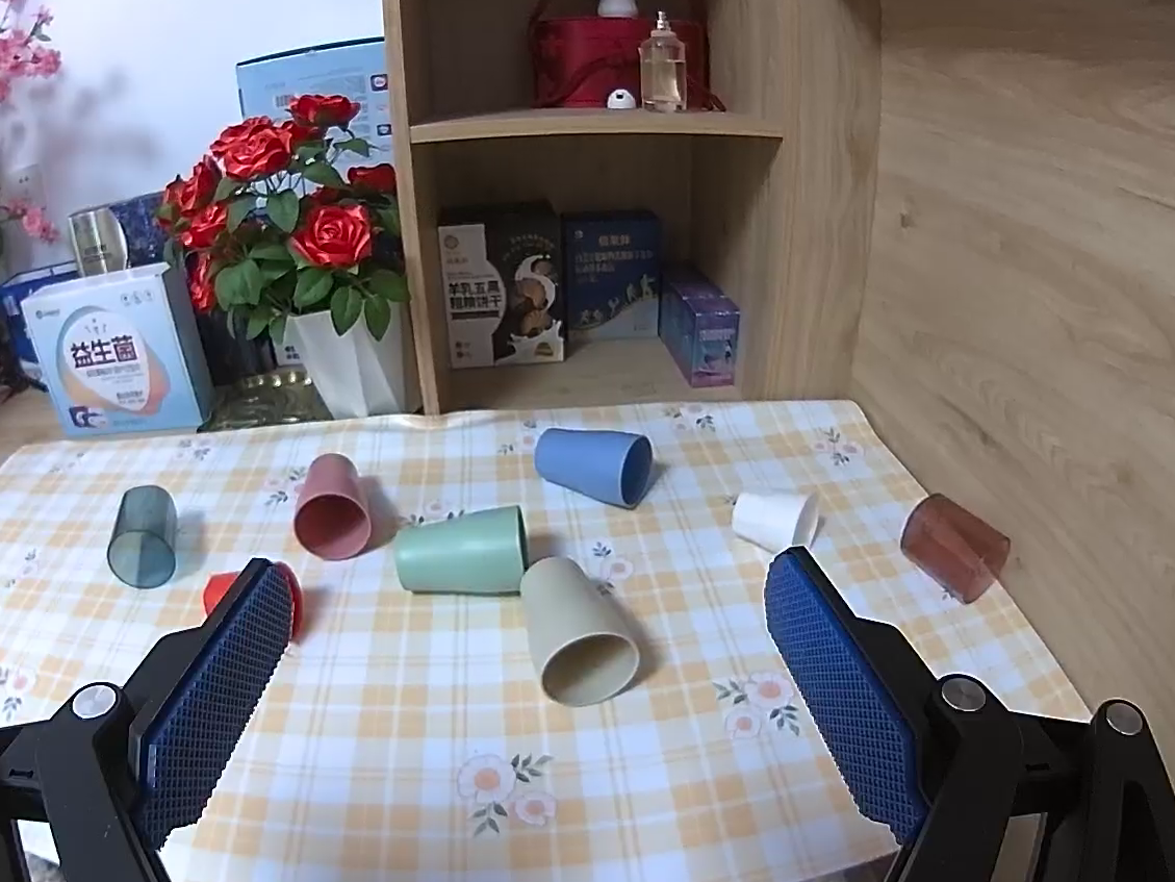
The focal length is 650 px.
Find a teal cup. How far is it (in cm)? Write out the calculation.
Location: (478, 552)
Edges: (455, 517), (467, 593)
Apparent span = sqrt((467 - 455)**2 + (593 - 517)**2) = 77 px
Physical span ~ 6.4 cm
Depth = focal length * physical span / apparent span = 650 * 6.4 / 77 = 54.0 cm
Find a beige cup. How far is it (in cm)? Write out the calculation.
Location: (582, 613)
Edges: (528, 645), (626, 614)
Apparent span = sqrt((626 - 528)**2 + (645 - 614)**2) = 103 px
Physical span ~ 7.1 cm
Depth = focal length * physical span / apparent span = 650 * 7.1 / 103 = 44.8 cm
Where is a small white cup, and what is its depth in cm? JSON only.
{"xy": [778, 520], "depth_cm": 52.3}
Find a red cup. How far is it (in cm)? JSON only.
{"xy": [958, 548], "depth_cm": 46.5}
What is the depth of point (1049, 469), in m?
0.412
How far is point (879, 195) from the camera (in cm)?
65.7
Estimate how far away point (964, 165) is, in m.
0.490
